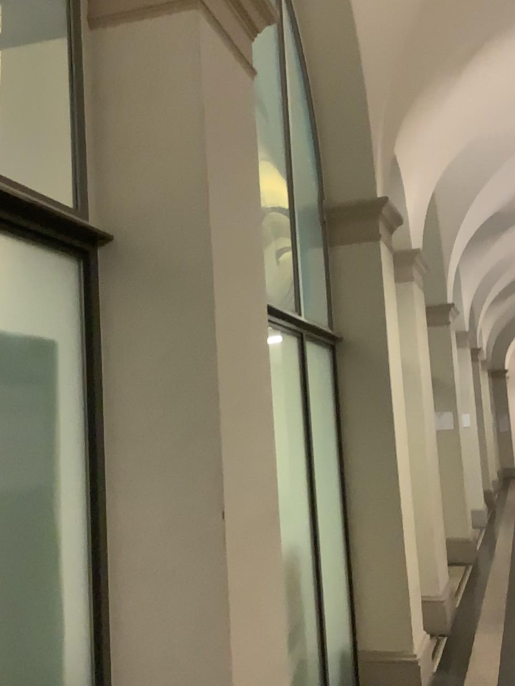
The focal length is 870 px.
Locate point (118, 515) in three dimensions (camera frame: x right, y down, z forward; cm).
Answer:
(-37, 46, 231)

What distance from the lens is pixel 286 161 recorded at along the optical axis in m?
4.65

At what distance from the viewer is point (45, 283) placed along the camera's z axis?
7.18 feet

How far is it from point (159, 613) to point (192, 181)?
1.14 meters

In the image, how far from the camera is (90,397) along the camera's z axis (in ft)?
7.68

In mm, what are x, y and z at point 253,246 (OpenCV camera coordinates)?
(-12, -273, 2469)

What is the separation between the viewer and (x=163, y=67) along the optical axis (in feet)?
7.85

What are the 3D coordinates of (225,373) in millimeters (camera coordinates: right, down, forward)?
(-85, 79, 2287)

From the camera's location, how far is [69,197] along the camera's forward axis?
2.38 m

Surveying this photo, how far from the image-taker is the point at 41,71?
7.57ft

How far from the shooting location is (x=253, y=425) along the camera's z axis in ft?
8.28

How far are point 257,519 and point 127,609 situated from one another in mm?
460

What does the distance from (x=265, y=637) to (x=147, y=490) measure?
23.2 inches

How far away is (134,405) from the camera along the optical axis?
91.4 inches

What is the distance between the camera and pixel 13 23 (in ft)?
6.90
